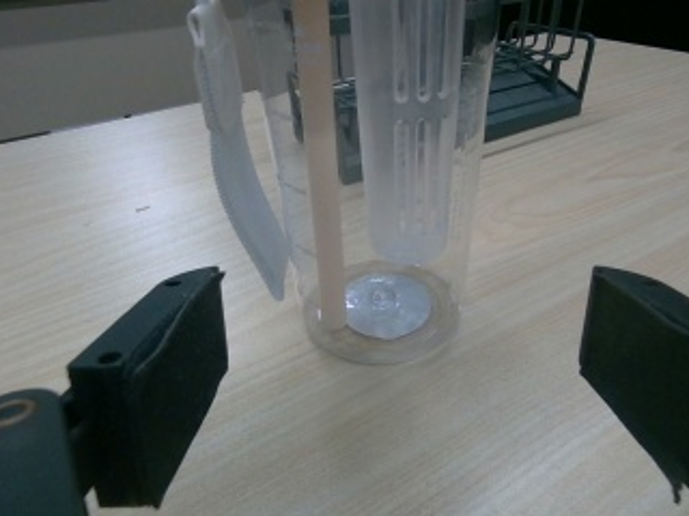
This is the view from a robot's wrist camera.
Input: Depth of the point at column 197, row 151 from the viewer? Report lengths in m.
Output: The scene depth at the point at column 197, row 151 is 0.379 m.
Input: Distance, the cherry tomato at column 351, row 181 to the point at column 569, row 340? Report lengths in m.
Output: The camera can't see the cherry tomato from here.
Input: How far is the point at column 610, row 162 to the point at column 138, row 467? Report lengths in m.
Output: The point at column 610, row 162 and the point at column 138, row 467 are 0.340 m apart.
